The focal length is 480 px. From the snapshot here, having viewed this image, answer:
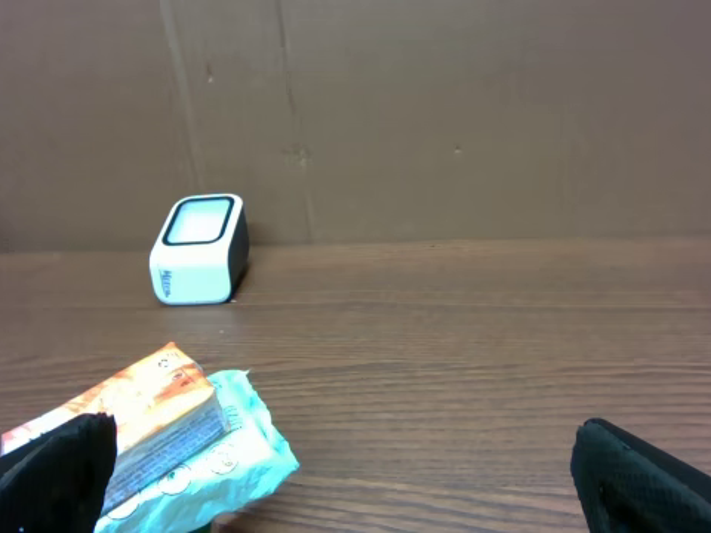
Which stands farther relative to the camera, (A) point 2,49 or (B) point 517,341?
(A) point 2,49

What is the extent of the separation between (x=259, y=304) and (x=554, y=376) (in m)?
0.296

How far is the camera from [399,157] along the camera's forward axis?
0.582m

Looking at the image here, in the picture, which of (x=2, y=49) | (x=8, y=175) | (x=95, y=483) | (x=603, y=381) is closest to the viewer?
(x=95, y=483)

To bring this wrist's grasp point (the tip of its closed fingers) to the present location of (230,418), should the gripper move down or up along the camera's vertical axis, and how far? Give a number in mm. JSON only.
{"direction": "down", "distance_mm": 32}

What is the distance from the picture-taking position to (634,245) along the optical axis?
1.828 ft

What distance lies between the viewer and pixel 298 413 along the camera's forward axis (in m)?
0.361

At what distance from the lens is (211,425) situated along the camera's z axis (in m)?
0.191

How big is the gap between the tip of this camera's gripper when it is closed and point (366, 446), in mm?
249

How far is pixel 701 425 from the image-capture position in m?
0.316

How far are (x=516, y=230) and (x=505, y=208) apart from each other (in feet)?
0.105

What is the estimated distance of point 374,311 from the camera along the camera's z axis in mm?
481

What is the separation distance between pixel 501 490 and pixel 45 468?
0.272 meters

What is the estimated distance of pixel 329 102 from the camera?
0.567 metres

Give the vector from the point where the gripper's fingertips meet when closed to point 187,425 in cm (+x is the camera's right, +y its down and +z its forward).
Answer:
(-6.3, 2.7, 8.9)

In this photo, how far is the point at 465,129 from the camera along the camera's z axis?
55.5cm

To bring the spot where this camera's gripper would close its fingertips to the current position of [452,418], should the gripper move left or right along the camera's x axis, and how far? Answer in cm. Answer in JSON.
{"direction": "right", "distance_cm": 7.1}

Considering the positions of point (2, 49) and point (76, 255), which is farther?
point (76, 255)

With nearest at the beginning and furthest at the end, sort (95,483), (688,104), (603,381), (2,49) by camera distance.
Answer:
1. (95,483)
2. (603,381)
3. (688,104)
4. (2,49)

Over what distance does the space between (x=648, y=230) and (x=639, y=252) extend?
0.050 metres

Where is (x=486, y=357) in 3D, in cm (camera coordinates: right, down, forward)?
(10.8, 7.5, 39.9)

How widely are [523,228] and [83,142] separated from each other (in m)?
0.594

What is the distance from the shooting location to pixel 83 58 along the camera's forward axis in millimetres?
592

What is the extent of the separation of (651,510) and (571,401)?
0.300 meters

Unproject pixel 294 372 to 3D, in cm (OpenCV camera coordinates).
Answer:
(-5.2, 9.0, 40.6)

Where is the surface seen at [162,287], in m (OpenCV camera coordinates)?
(-0.211, 0.023, 0.519)
